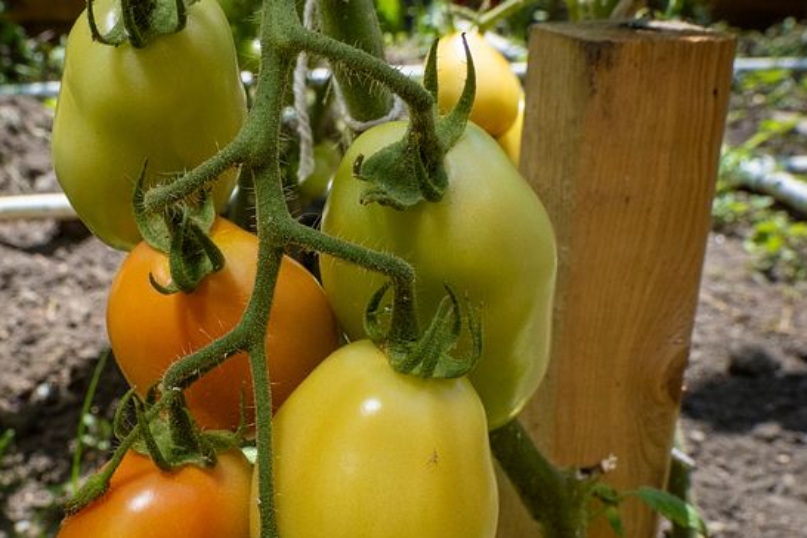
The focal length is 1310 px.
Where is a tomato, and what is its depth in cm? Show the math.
Position in the image: (460, 257)
Edges: (356, 142), (546, 364)
Apparent span = sqrt((546 - 356)^2 + (364 - 142)^2) = 292 px
True span: about 6.8 cm
Depth = focal length * true span / apparent span = 1310 * 6.8 / 292 = 30.5 cm
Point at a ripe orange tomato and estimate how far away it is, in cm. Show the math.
Position in the image: (212, 318)
Edges: (108, 315), (336, 339)
Apparent span = sqrt((336 - 108)^2 + (339 - 315)^2) = 229 px
True span: about 5.6 cm
Depth = focal length * true span / apparent span = 1310 * 5.6 / 229 = 32.0 cm
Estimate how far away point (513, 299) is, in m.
0.310
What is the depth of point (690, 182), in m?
0.422
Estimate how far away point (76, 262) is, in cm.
119.9
